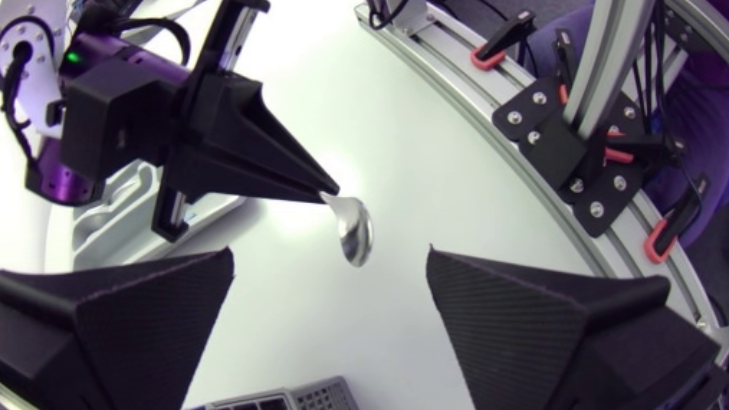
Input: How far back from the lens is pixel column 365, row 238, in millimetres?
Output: 150 millimetres
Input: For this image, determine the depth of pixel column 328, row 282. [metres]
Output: 0.328 metres
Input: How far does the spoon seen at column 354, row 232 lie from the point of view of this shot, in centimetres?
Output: 15.0 centimetres
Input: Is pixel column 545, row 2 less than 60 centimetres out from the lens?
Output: nope
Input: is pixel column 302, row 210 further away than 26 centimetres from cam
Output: yep
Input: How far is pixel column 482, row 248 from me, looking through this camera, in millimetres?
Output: 302 millimetres
